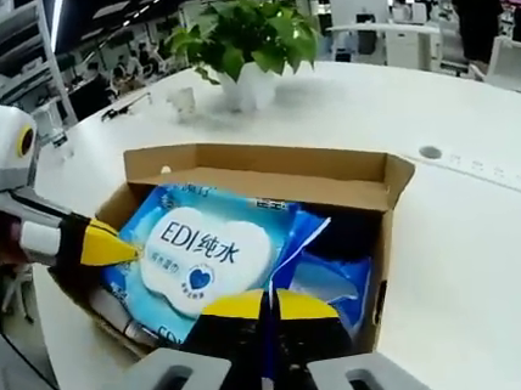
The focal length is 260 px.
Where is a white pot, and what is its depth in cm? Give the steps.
Location: (251, 94)
Edges: (226, 96), (275, 78)
Apparent size = sqrt((275 - 226)**2 + (96 - 78)**2) = 52 px
Physical size ~ 13.7 cm
Depth = focal length * physical size / apparent size = 260 * 13.7 / 52 = 68.5 cm
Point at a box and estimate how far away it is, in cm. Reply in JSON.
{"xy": [348, 173], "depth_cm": 33.2}
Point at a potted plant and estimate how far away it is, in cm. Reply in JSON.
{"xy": [251, 37], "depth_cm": 51.1}
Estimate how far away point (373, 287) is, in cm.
14.6
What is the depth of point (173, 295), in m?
0.136
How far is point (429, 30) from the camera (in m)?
2.156
